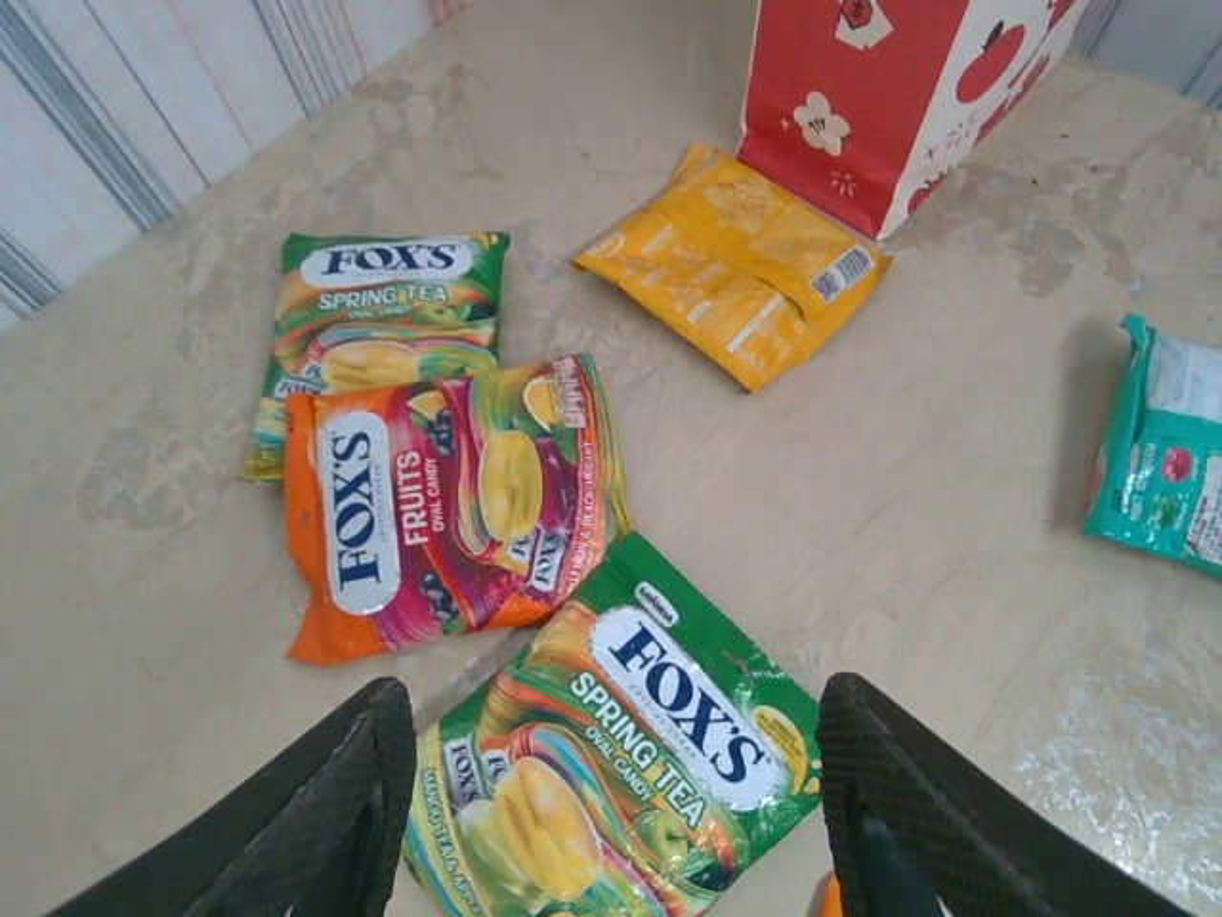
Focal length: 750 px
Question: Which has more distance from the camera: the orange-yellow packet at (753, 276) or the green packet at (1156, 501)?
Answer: My answer is the orange-yellow packet.

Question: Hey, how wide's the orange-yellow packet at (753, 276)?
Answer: Somewhere near 13.2 centimeters.

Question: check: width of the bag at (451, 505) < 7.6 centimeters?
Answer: Nope

